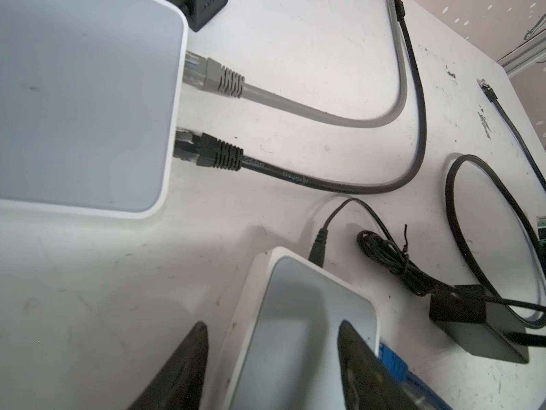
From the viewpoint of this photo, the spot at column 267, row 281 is 96 mm away.
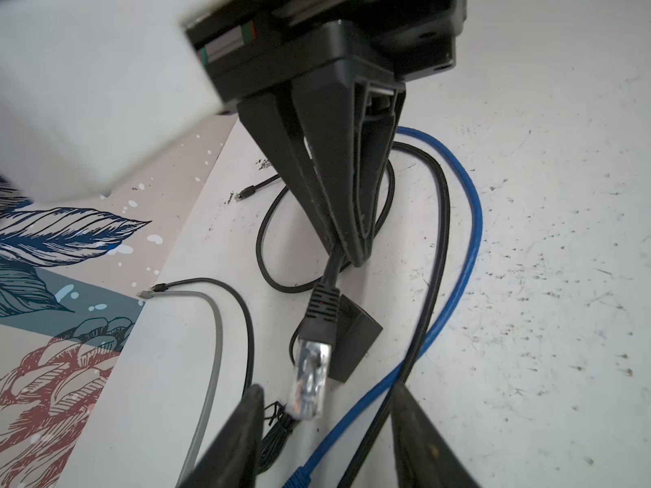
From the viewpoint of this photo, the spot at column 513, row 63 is 258 mm away.
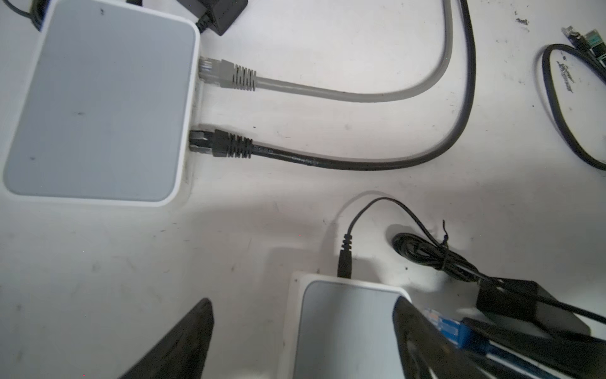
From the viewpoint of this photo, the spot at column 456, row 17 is 253 mm away.
